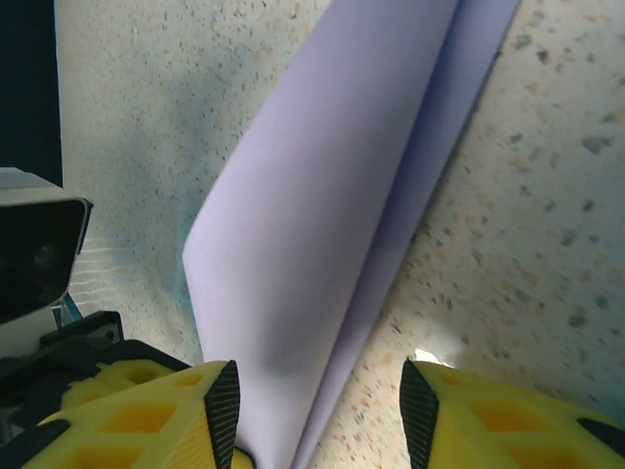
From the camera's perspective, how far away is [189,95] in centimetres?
20.4

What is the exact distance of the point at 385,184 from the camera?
9.8 cm

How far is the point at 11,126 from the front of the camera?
0.547 meters

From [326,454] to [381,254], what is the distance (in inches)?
3.19

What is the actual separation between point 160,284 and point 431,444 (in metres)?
0.225

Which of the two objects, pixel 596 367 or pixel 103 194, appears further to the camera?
pixel 103 194

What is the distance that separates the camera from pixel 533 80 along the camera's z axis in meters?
0.079

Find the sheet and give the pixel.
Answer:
(323, 216)

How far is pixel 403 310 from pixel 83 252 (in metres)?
0.469

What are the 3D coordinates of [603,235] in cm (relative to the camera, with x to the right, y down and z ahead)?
(5.5, 0.0, 7.2)

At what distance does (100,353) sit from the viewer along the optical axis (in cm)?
14.0

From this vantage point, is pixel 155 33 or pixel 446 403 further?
pixel 155 33

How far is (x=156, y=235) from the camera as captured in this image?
25.8 centimetres

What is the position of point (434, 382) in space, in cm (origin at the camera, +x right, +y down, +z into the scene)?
(2.4, 2.9, 7.6)

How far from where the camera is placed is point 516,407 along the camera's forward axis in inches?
2.67

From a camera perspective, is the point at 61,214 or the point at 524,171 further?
the point at 61,214

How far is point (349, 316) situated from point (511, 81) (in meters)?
0.075

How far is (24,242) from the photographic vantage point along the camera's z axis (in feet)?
0.386
